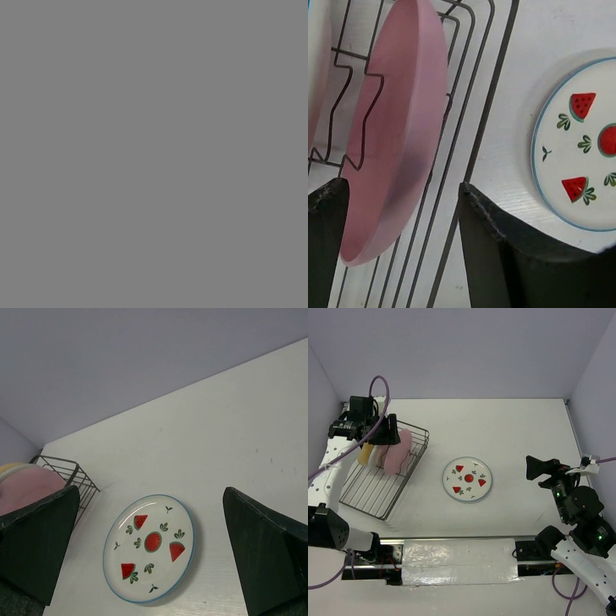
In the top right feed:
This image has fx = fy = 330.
- fingertip distance (the flat plate near (609, 144)) (meters): 0.34
